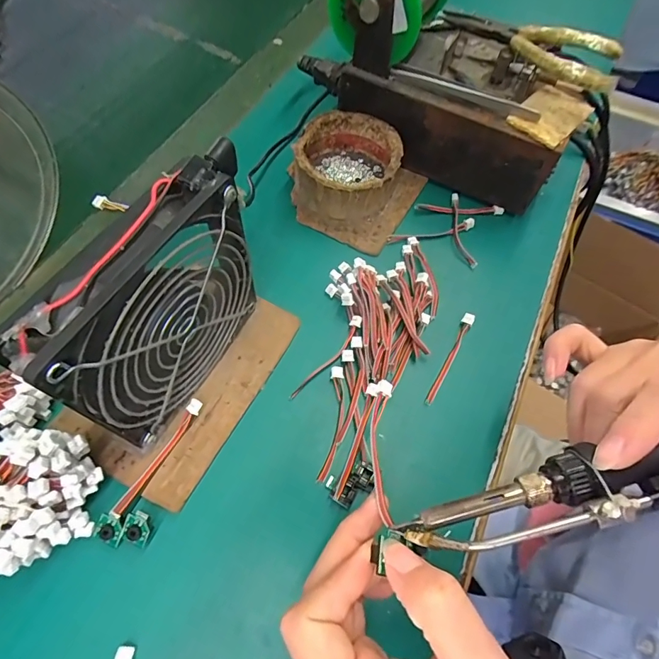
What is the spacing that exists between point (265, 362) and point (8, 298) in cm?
19.0

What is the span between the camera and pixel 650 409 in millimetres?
160

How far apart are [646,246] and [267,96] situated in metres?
0.861

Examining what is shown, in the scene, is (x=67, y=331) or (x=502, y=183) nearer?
(x=67, y=331)

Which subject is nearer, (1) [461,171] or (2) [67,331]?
(2) [67,331]

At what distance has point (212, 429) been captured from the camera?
0.846 ft

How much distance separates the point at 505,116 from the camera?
12.00 inches

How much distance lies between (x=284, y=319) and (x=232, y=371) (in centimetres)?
5.1

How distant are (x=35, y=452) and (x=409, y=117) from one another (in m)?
0.334

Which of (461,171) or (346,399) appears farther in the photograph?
(461,171)

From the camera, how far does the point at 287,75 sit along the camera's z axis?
0.424 metres

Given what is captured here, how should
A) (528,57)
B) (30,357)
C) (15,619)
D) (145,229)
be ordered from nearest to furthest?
1. (30,357)
2. (145,229)
3. (15,619)
4. (528,57)

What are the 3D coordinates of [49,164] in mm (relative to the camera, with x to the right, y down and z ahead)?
(-180, -107, 267)

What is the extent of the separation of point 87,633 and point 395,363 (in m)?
0.230

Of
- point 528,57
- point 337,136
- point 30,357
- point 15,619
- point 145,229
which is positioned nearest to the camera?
point 30,357

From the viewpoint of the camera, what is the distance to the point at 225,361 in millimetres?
280

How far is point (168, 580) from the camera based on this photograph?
223mm

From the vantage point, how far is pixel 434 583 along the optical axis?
143 mm

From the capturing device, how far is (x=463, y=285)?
0.323 m

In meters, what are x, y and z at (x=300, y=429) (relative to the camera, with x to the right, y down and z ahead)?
(-0.019, 0.066, 0.273)

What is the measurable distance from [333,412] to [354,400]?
1.8cm

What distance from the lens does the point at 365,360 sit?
0.926 ft

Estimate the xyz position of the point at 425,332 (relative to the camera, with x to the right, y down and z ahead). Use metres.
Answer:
(0.070, 0.002, 0.302)
